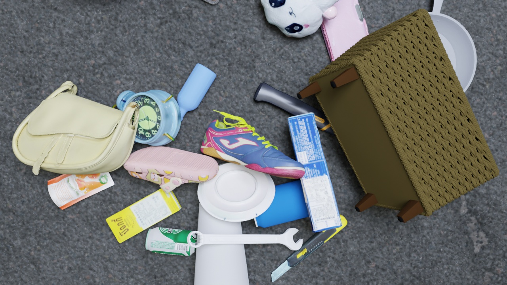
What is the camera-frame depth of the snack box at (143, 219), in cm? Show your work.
Opposite edges: (111, 231), (175, 196)
Actual size across the line of sight: about 15.7 cm
Size in pixels = sqrt((175 - 111)^2 + (231 - 196)^2) = 73 px
Focal length: about 360 px
Distance = focal length * actual size / size in pixels = 360 * 15.7 / 73 = 77.4 cm
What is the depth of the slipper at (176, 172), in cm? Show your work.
Opposite edges: (127, 159), (211, 178)
Actual size across the line of sight: about 17.9 cm
Size in pixels = sqrt((211 - 127)^2 + (178 - 159)^2) = 86 px
Distance = focal length * actual size / size in pixels = 360 * 17.9 / 86 = 74.9 cm
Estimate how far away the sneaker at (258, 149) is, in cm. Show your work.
Opposite edges: (203, 137), (304, 170)
Actual size across the line of sight: about 20.6 cm
Size in pixels = sqrt((304 - 203)^2 + (170 - 137)^2) = 106 px
Distance = focal length * actual size / size in pixels = 360 * 20.6 / 106 = 70.0 cm
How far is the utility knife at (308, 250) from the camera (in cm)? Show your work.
Opposite edges: (271, 275), (345, 218)
Actual size across the line of sight: about 20.6 cm
Size in pixels = sqrt((345 - 271)^2 + (275 - 218)^2) = 93 px
Distance = focal length * actual size / size in pixels = 360 * 20.6 / 93 = 79.7 cm
